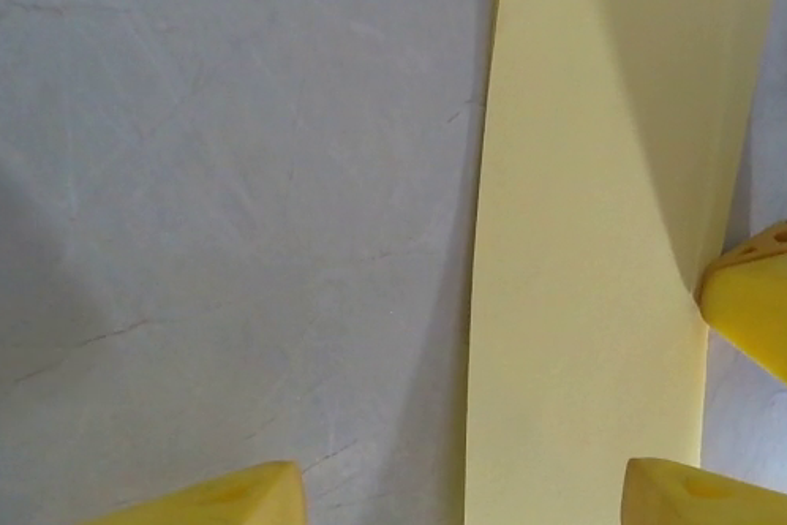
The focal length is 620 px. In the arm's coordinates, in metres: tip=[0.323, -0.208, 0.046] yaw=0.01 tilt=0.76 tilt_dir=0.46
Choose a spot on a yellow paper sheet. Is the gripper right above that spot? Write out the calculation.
Yellow paper sheet: at (632, 11)
Spot straight below the gripper: (366, 435)
Error right in the image ≈ 0.070 m
Error up in the image ≈ 0.083 m
Image right, in the arm's axes = (cos(yaw), sin(yaw)) = (cos(0.01), sin(0.01)) = (1.000, 0.010)
Image up, in the arm's axes = (-sin(yaw), cos(yaw)) = (-0.010, 1.000)
Move = error right × image right + error up × image up = 0.070 × (1.000, 0.010) + 0.083 × (-0.010, 1.000) = (0.069, 0.084) m
Goal = tip + move = (0.323, -0.208) + (0.069, 0.084) = (0.392, -0.124) m
Distance to move = √(0.069² + 0.084²) = 0.109 m
Lined up (within 0.02 m)? 0.109 ≥ 0.02, so no
